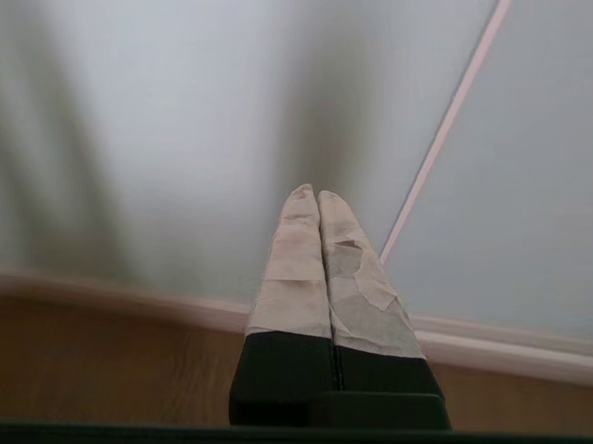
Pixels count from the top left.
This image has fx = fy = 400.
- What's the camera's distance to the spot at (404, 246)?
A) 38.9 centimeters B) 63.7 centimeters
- B) 63.7 centimeters
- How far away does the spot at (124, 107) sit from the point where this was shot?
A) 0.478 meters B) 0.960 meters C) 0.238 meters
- A) 0.478 meters
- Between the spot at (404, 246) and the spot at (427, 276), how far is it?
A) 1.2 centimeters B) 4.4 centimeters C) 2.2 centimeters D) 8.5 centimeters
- D) 8.5 centimeters
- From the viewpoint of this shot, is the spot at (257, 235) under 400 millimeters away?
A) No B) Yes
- A) No
